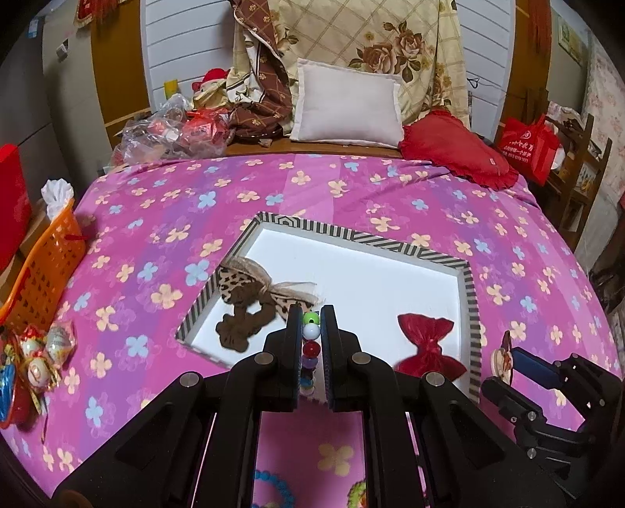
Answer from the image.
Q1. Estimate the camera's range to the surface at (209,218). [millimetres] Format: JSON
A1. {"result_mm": 410}

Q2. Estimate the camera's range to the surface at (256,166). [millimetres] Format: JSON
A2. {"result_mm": 552}

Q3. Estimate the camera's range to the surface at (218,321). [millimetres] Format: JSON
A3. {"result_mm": 271}

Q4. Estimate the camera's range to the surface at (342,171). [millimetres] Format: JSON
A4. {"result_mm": 515}

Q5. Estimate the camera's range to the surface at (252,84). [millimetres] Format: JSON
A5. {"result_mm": 689}

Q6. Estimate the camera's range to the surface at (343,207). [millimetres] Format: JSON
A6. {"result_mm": 415}

